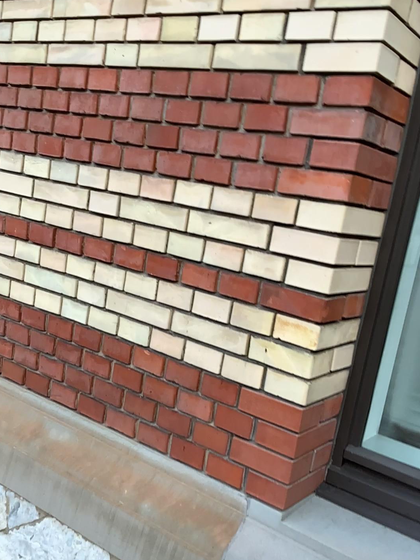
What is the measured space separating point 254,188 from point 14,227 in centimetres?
98

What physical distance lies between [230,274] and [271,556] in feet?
2.34

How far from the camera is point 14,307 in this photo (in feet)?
7.16

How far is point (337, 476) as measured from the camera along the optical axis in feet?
5.67

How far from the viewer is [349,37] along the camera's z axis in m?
1.46

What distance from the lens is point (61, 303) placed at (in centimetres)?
204

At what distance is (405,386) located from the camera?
7.29 ft

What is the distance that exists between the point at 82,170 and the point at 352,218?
88cm

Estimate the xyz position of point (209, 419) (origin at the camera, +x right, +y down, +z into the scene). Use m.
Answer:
(0.00, 0.38, 1.69)

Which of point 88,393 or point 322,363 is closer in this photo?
point 322,363

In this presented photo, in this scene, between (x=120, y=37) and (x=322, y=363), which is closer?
(x=322, y=363)

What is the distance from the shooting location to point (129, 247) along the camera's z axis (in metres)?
1.86

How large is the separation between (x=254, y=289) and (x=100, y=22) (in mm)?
955

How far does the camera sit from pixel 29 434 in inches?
80.3

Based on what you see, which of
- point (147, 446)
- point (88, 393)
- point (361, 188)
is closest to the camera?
point (361, 188)

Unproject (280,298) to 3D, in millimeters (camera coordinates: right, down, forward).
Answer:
(176, 46, 1566)

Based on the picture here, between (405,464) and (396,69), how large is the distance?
1.04 metres

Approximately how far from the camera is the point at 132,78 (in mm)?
1838

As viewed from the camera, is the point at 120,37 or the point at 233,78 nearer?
the point at 233,78

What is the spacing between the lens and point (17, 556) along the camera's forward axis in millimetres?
2061

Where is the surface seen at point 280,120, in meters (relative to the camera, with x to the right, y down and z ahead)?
(0.17, -0.39, 1.55)

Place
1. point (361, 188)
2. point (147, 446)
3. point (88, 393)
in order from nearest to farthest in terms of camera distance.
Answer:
point (361, 188), point (147, 446), point (88, 393)

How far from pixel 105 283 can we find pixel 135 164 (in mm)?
368
